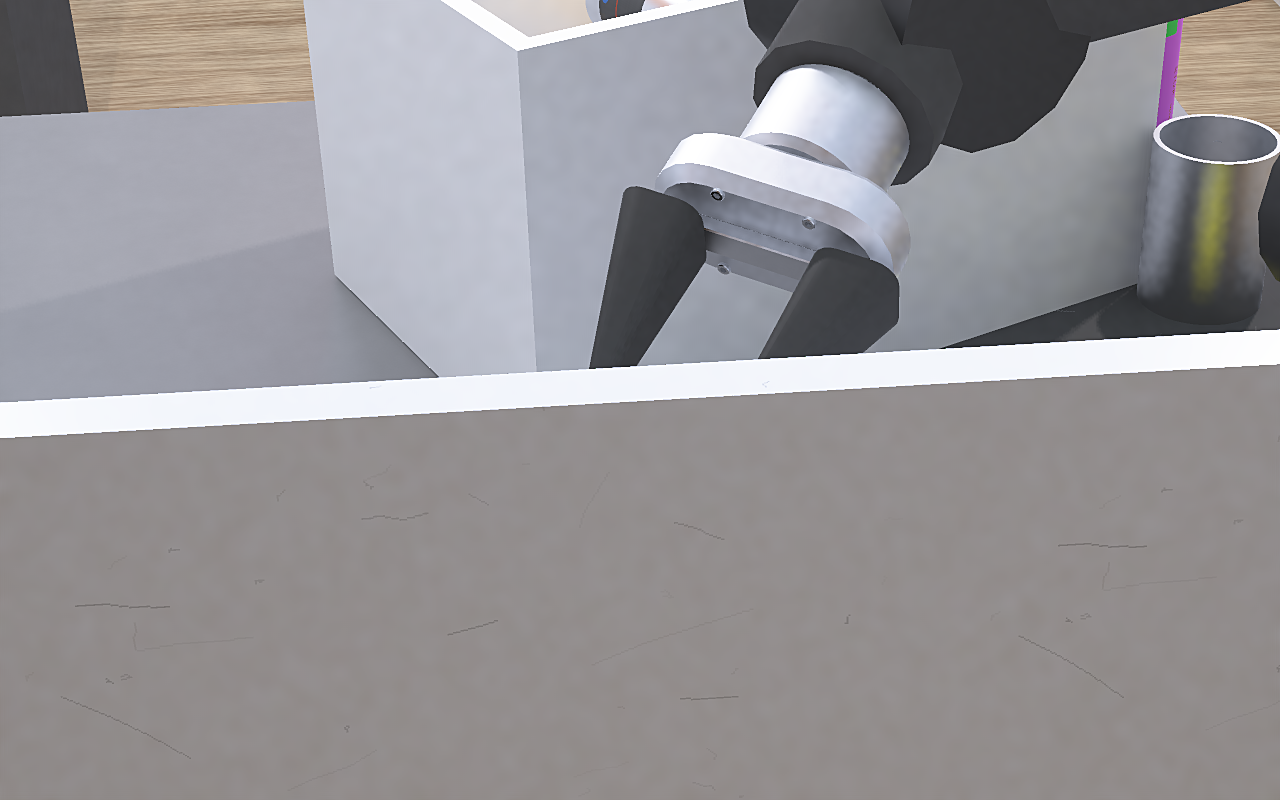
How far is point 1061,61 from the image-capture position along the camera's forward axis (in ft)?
2.524

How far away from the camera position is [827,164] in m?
0.707

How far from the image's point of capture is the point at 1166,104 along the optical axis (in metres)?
1.309

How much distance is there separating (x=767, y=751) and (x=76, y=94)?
311.8 centimetres

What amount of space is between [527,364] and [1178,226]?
36.8 cm

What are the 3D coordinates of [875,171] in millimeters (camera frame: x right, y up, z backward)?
(82, 79, -718)

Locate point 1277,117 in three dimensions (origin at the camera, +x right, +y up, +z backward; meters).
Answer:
(1.150, 0.510, -3.728)

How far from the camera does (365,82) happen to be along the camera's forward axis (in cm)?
106.8

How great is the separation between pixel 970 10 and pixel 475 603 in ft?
0.934

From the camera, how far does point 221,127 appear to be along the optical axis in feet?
4.587

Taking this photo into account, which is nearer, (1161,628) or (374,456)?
(374,456)

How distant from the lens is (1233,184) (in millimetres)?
1078

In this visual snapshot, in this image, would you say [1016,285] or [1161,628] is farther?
[1016,285]

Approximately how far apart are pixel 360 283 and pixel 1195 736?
2.058 feet

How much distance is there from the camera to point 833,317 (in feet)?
2.221

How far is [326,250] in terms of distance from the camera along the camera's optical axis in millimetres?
1232
